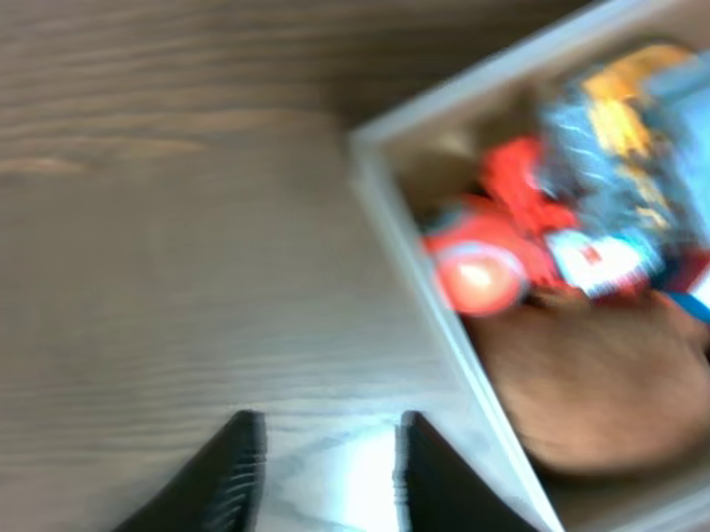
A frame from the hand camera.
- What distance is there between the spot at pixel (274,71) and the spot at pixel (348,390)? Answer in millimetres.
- 198 mm.
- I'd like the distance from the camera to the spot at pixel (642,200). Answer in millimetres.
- 225 mm.
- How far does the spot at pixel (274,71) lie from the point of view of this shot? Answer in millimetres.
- 288 mm.
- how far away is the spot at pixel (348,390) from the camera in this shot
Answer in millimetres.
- 291 mm.
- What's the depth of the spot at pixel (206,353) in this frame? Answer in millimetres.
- 288 mm.
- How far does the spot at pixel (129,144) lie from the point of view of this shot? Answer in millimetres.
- 286 mm.
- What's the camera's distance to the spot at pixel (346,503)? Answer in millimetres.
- 291 mm.
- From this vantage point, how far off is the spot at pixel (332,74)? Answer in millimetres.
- 289 mm.
